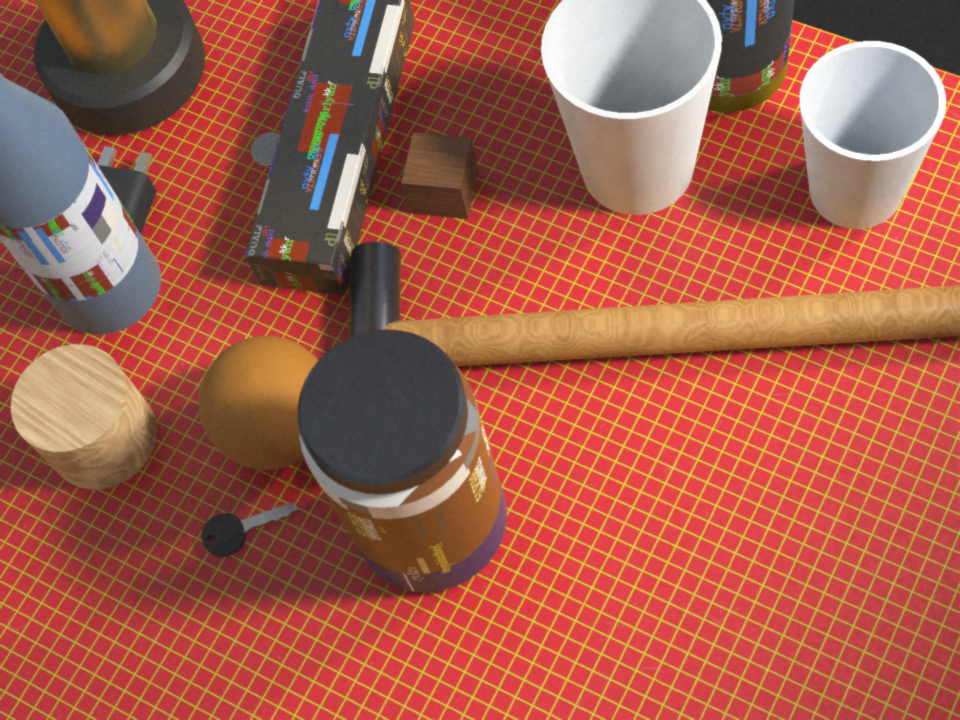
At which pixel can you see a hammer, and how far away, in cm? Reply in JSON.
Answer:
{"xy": [649, 320], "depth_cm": 78.8}

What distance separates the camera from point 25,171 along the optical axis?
0.720 m

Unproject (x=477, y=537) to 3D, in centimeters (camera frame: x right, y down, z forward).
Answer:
(-0.1, 8.2, 72.9)

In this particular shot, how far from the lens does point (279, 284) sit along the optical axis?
0.847 meters

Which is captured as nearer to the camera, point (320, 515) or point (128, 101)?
point (320, 515)

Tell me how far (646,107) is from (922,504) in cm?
25.9

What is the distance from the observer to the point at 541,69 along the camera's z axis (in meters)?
0.892

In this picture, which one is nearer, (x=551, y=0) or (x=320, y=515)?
(x=320, y=515)

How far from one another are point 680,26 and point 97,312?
1.102 ft

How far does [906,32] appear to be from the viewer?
1.407 meters

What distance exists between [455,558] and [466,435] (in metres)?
0.092

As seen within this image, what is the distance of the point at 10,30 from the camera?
3.117ft

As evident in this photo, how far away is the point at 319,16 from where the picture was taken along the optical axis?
0.882 m

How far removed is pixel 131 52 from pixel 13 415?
0.735 ft

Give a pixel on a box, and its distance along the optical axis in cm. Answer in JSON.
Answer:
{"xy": [330, 145], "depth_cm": 84.4}

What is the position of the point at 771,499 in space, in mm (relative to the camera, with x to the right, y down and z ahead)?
(142, 68, 768)

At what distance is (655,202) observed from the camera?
832mm

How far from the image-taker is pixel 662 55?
32.11 inches
